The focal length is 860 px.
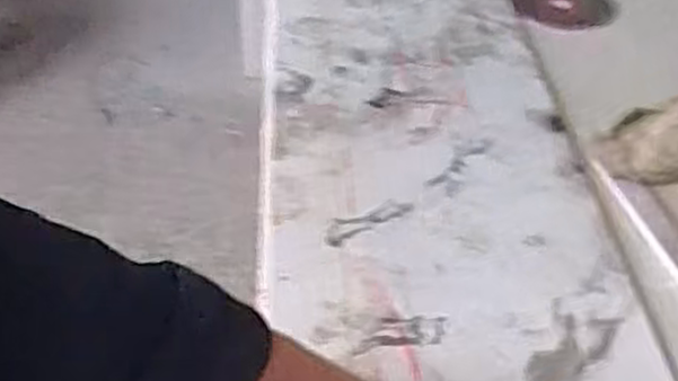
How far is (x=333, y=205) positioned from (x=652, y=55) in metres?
0.434

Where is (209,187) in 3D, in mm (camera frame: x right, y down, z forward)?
(-345, -8, 2257)

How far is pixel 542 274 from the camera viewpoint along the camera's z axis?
70.5 centimetres

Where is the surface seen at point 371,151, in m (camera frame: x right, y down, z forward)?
(0.030, -0.038, 0.832)

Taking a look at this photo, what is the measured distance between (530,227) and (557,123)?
154 mm

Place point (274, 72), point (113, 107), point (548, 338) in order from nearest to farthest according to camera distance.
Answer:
1. point (548, 338)
2. point (274, 72)
3. point (113, 107)

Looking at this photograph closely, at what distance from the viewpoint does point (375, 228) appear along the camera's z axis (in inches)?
29.50

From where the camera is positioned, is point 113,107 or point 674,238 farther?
point 113,107

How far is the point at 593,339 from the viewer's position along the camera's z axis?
656 millimetres

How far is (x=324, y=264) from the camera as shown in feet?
2.323

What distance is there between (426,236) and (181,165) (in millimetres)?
1706

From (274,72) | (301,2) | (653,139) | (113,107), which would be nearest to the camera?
(653,139)

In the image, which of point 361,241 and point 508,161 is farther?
point 508,161

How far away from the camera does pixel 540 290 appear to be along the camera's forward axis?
2.270ft

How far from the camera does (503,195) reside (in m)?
0.781

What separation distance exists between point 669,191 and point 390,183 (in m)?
0.236

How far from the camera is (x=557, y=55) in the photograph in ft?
3.229

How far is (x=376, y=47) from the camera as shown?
0.967m

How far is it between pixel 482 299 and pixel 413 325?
0.061 m

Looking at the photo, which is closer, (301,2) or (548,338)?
(548,338)

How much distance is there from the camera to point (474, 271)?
70.6 cm

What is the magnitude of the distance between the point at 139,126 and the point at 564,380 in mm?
2021

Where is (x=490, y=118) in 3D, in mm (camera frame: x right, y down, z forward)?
(145, -70, 859)
